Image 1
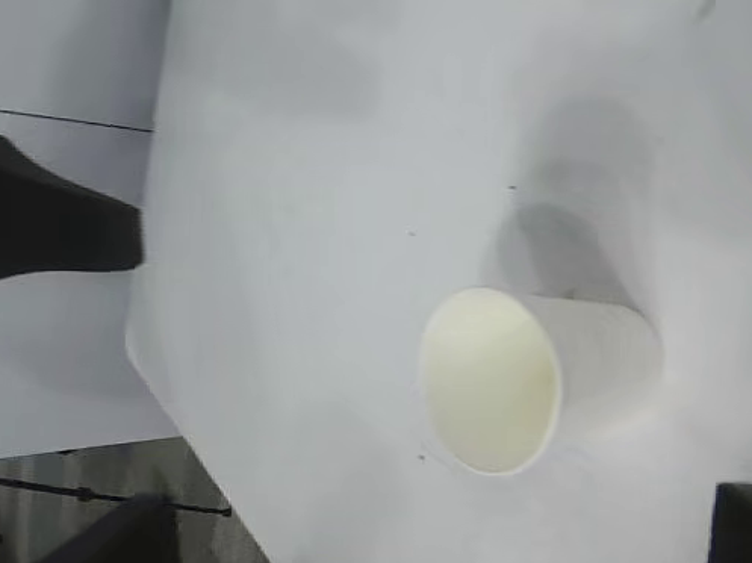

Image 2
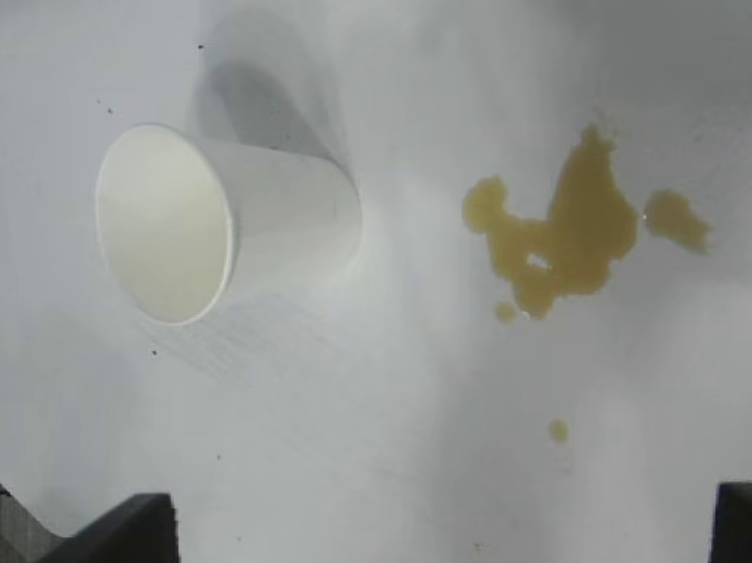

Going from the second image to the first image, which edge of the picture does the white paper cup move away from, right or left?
left
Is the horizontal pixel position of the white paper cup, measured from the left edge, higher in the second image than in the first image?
no
